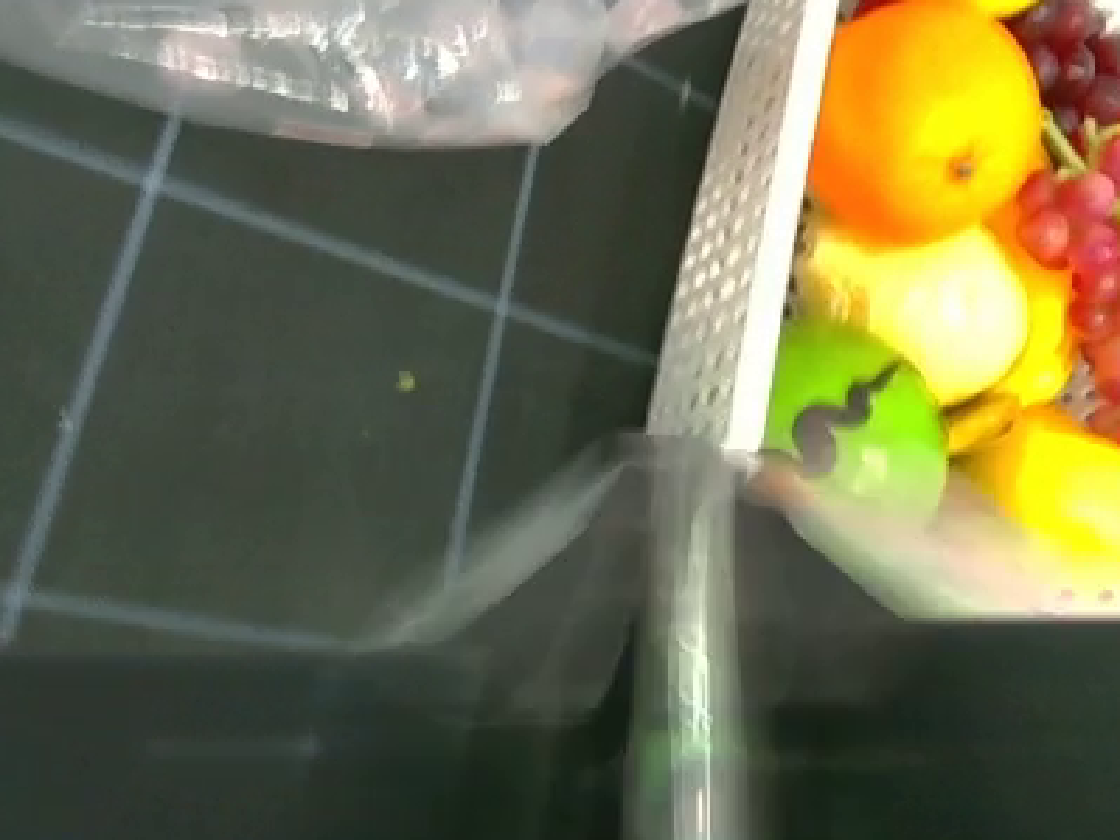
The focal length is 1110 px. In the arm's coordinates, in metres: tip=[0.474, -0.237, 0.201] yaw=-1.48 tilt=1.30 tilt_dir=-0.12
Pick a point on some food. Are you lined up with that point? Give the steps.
Food: pixel (927, 133)
Spot straight below the gripper: (266, 603)
Offset right in the image ≈ 0.133 m
Offset up in the image ≈ 0.131 m
Image right, in the arm's axes = (cos(yaw), sin(yaw)) = (cos(-1.48), sin(-1.48)) = (0.091, -0.996)
Image up, in the arm's axes = (-sin(yaw), cos(yaw)) = (0.996, 0.091)
Move = offset right · image right + offset up · image up = 0.133 · (0.091, -0.996) + 0.131 · (0.996, 0.091) = (0.143, -0.121) m
Target = tip + move = (0.474, -0.237) + (0.143, -0.121) = (0.617, -0.358) m
Distance to move = √(0.143² + (-0.121)²) = 0.187 m
Lined up (within 0.02 m)? 0.187 ≥ 0.02, so no
